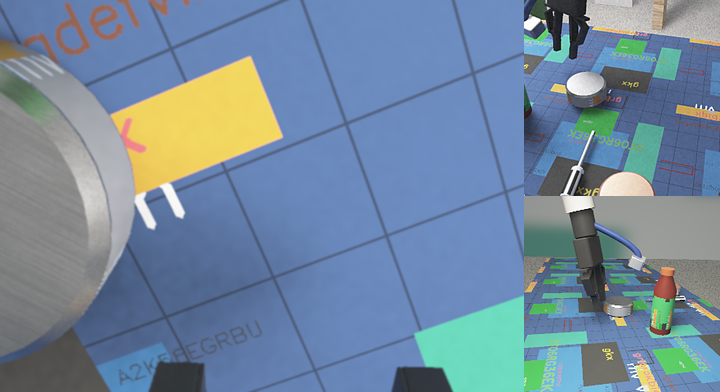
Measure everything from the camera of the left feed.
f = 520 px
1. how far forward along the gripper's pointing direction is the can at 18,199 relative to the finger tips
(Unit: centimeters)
2.7
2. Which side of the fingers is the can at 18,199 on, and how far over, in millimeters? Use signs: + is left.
+65
